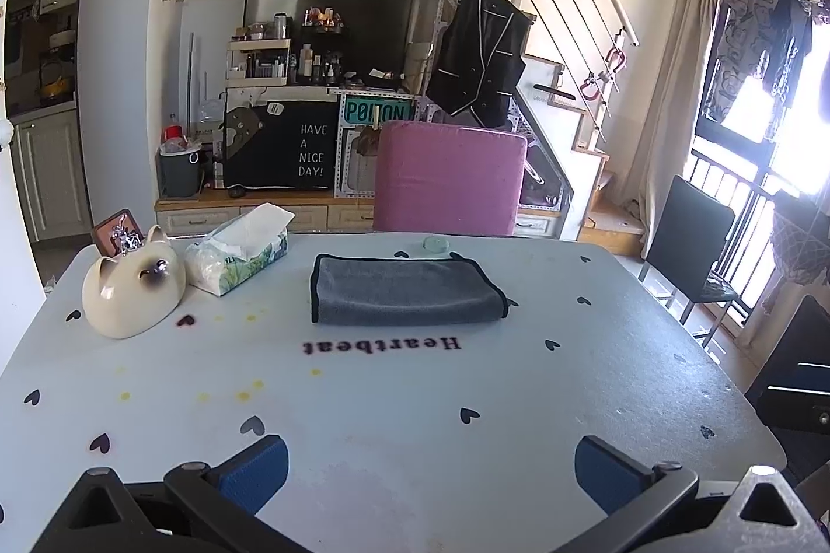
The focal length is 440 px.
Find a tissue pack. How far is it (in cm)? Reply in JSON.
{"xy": [249, 242], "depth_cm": 65.5}
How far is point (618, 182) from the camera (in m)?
3.026
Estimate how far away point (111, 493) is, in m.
0.073
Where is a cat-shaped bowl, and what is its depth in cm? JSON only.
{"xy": [129, 293], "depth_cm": 49.2}
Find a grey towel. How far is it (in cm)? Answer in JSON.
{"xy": [352, 290], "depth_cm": 67.3}
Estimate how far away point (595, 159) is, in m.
2.397
